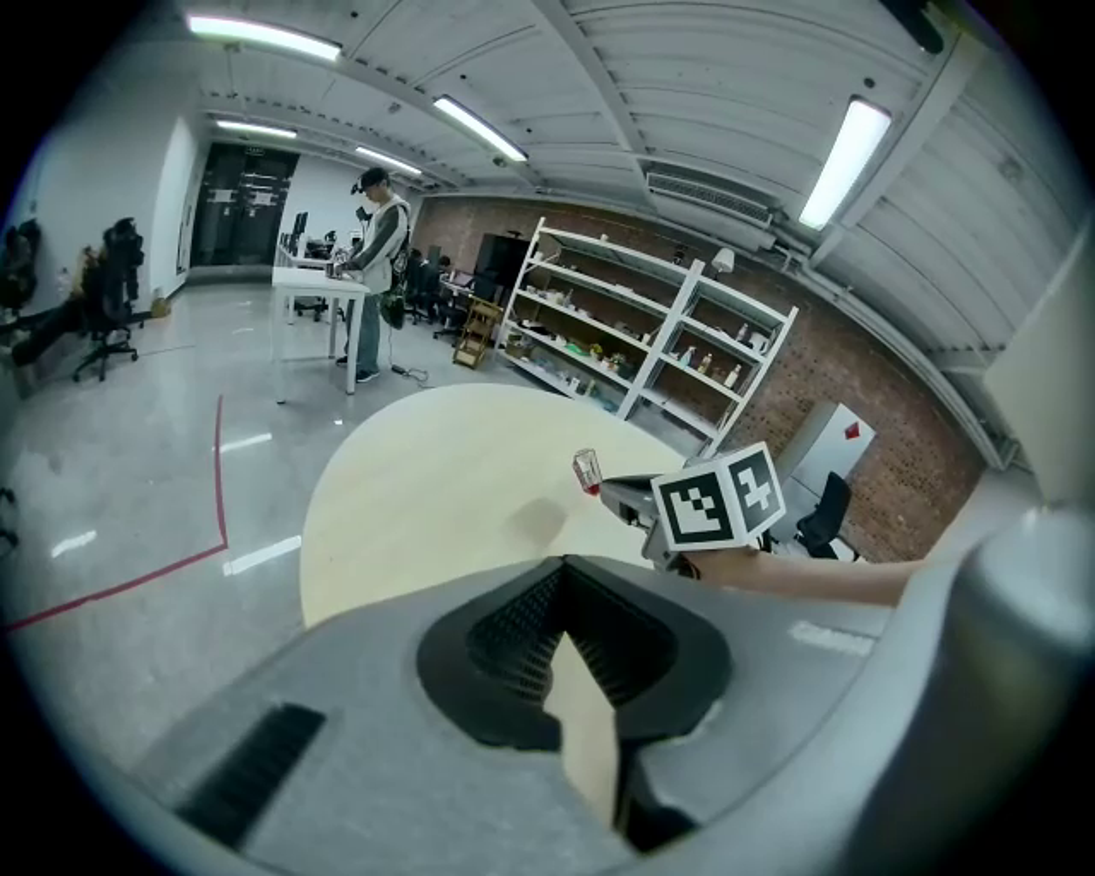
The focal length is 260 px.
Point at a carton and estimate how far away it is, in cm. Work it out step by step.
Position in the image: (589, 473)
Edges: (581, 449), (593, 495)
Apparent span = sqrt((593 - 581)^2 + (495 - 449)^2) = 48 px
Actual span ≈ 6.7 cm
Distance from the camera = focal length * actual span / apparent span = 260 * 6.7 / 48 = 36.3 cm
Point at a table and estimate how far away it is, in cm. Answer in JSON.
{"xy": [426, 479], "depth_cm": 35.2}
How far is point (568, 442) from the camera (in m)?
0.628
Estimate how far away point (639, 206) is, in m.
2.566
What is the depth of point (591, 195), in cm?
282.0
